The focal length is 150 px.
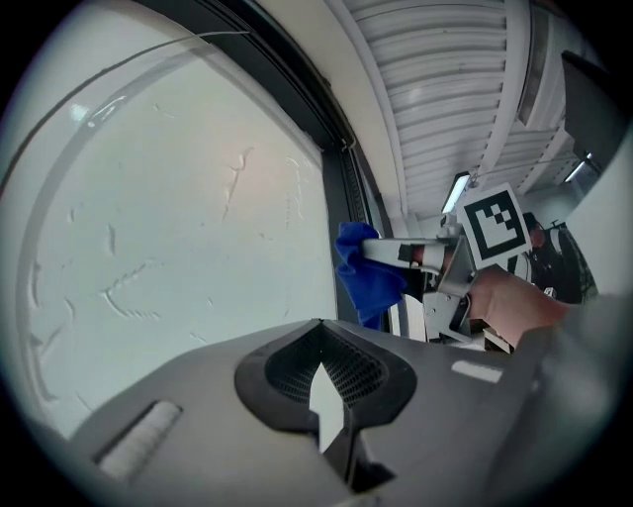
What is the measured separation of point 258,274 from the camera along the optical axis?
161 millimetres

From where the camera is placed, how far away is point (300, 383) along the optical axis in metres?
0.076

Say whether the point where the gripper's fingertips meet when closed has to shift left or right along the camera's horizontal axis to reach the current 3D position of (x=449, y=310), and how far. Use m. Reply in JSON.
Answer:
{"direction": "right", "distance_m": 0.131}

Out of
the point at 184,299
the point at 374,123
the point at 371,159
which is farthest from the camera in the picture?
the point at 371,159

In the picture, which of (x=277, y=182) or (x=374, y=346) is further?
(x=277, y=182)

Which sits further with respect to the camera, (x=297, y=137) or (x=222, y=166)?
(x=297, y=137)

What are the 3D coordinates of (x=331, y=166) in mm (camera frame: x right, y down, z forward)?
(43, -229, 387)

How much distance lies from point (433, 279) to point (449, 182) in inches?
114.24

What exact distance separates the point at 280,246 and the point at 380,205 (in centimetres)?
234.4

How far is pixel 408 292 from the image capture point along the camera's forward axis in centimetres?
16.8

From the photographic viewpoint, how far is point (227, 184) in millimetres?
146

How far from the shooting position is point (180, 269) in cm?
9.4

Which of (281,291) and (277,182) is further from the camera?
(277,182)

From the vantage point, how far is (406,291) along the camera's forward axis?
171 mm

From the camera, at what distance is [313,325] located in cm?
9.7

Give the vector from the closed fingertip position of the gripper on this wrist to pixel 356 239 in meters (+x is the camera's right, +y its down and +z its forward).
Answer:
(0.042, -0.065, 0.072)

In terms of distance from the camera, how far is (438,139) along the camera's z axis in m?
1.219

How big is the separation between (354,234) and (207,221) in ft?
0.533

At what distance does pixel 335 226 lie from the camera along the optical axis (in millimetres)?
339

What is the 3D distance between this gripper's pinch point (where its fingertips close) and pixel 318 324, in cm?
1.3

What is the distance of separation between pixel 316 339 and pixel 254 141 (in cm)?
26.8

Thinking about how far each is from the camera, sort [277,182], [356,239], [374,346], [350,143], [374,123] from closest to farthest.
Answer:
[374,346], [356,239], [277,182], [350,143], [374,123]

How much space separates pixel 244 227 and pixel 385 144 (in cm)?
170.0

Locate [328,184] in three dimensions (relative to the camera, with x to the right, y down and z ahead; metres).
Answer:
(0.033, -0.170, 0.377)

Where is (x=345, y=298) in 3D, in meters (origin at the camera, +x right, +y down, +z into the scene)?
(0.059, 0.102, 0.292)

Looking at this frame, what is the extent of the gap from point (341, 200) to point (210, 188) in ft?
0.928

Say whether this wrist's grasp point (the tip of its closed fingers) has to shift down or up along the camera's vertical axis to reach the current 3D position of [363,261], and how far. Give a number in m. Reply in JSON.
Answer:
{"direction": "up", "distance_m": 0.036}
